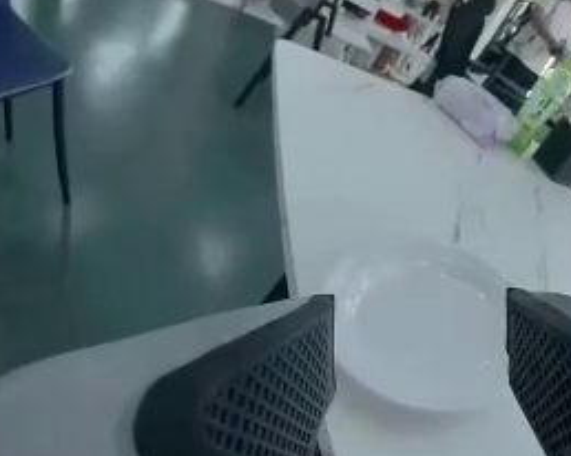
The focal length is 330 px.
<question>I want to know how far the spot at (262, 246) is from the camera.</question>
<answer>about 121.2 centimetres</answer>
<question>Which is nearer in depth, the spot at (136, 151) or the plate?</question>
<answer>the plate</answer>
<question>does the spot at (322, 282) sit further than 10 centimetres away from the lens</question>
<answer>yes</answer>
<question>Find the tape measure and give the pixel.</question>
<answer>This image doesn't seem to have a tape measure in it.</answer>
